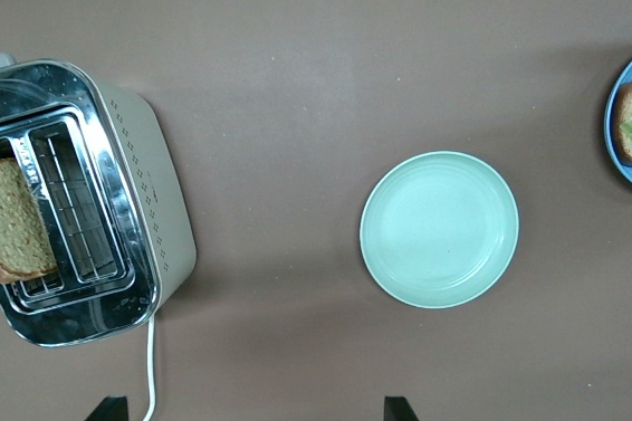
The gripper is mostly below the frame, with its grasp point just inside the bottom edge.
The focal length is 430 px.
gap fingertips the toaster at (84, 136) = 30.0 centimeters
